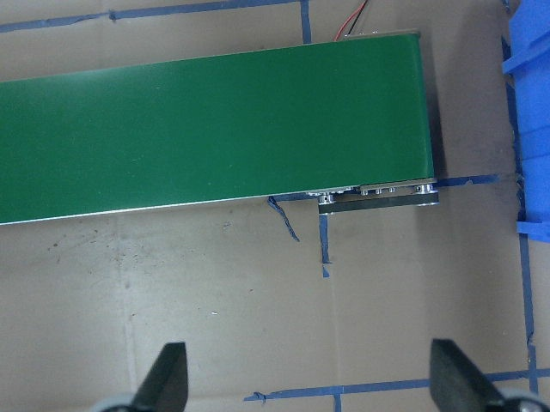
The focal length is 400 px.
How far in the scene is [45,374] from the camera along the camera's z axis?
493 mm

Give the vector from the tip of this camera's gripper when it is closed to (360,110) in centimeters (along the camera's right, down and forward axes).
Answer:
(7.5, -15.7, 25.3)

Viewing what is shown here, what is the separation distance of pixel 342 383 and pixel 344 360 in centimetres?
2.8

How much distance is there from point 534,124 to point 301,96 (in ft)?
0.866

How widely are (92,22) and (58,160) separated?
0.628 ft

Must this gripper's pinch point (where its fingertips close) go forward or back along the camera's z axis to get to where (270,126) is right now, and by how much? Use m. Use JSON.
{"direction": "forward", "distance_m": 0.255}

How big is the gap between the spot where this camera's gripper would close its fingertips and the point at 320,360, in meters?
0.355

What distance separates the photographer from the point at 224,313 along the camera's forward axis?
1.605ft

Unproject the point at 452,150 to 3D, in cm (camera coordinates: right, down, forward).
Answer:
(21.2, -6.7, 48.2)

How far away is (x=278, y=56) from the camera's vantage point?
0.414 meters

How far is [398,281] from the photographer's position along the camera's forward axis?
485 millimetres

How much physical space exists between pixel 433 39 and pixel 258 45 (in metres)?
0.212

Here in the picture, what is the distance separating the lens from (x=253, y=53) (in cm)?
41.4

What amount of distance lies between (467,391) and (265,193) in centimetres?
31.3

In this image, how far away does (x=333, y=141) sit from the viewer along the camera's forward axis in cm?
41.4

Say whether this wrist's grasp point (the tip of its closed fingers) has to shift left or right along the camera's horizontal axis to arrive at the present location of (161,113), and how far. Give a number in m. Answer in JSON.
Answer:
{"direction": "left", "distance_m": 0.132}

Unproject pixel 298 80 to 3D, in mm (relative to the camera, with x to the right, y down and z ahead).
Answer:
(23, -131, 414)

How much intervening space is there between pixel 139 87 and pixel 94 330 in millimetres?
298

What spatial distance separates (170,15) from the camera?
0.488 m

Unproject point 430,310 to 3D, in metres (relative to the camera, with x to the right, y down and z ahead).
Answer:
(0.186, 0.127, 0.485)

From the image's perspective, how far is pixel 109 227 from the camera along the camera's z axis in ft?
1.609

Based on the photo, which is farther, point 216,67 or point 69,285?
point 69,285

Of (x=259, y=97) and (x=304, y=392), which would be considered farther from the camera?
(x=304, y=392)

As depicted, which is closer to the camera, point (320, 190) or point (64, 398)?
point (320, 190)

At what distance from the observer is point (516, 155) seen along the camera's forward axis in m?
0.480
